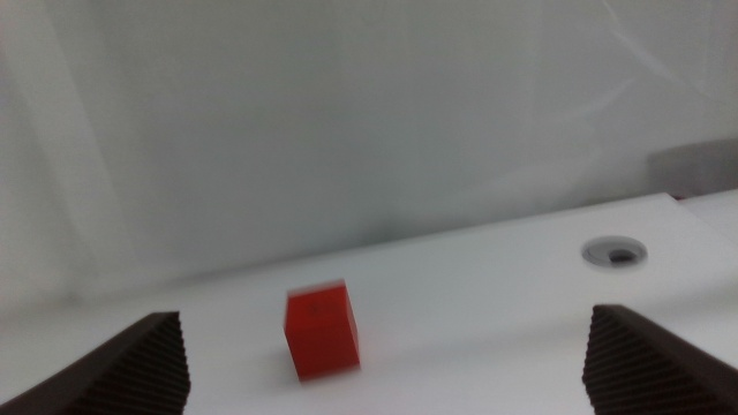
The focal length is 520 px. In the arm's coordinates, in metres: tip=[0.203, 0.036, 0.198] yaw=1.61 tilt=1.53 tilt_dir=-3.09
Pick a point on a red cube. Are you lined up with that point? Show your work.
Red cube: pixel (324, 330)
Spot straight below the gripper: below the image
Error right in the image ≈ -0.065 m
Error up in the image ≈ 0.233 m
Image right, in the arm's axes = (cos(yaw), sin(yaw)) = (cos(1.61), sin(1.61)) = (-0.039, 0.999)
Image up, in the arm's axes = (-sin(yaw), cos(yaw)) = (-0.999, -0.039)
Move = error right · image right + error up · image up = -0.065 · (-0.039, 0.999) + 0.233 · (-0.999, -0.039) = (-0.230, -0.074) m
Target = tip + move = (0.203, 0.036) + (-0.230, -0.074) = (-0.027, -0.038) m
Distance to move = √((-0.230)² + (-0.074)²) = 0.242 m
Lined up (within 0.02 m)? 0.242 ≥ 0.02, so no
